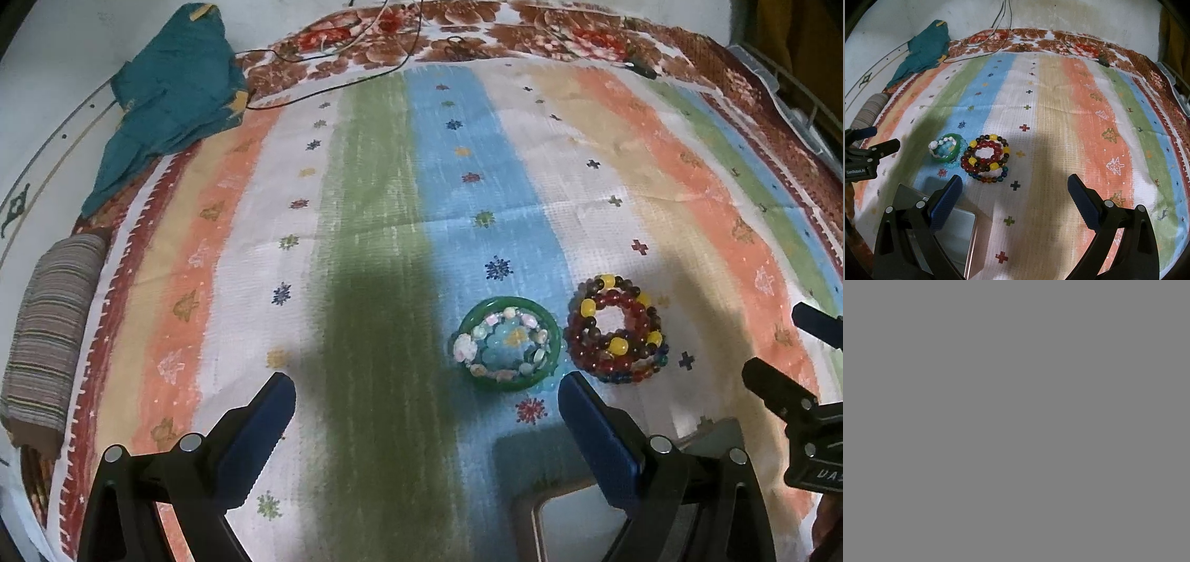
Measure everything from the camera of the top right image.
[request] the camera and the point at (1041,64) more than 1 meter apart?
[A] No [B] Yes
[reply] [A] No
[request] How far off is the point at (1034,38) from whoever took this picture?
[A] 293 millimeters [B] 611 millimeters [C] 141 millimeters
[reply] [B] 611 millimeters
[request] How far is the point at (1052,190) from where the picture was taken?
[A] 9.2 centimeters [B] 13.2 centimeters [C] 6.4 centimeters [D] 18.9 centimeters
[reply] [D] 18.9 centimeters
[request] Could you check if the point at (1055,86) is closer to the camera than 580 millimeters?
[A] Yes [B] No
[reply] [A] Yes
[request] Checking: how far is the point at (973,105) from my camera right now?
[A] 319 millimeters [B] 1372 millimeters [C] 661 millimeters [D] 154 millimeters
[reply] [A] 319 millimeters
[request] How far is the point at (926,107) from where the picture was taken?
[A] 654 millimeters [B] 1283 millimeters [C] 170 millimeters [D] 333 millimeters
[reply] [D] 333 millimeters
